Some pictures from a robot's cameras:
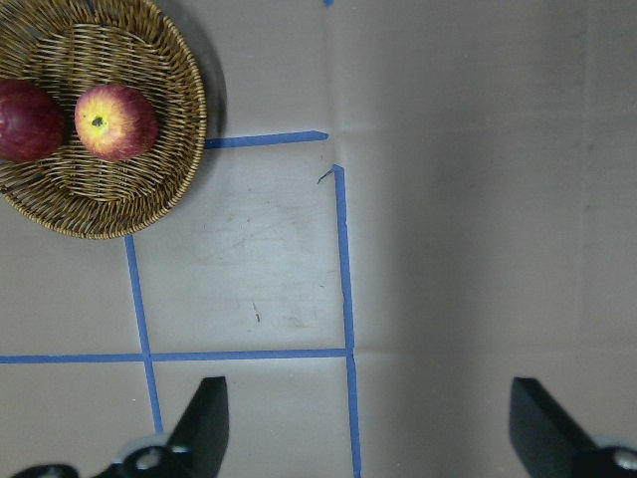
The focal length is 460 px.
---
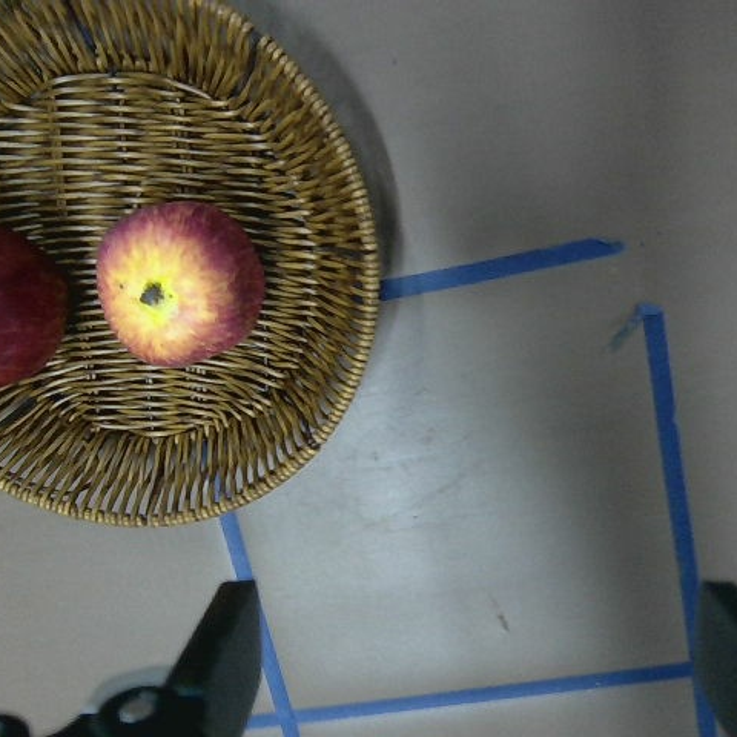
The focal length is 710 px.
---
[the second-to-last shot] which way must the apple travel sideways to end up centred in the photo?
right

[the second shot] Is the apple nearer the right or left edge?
left

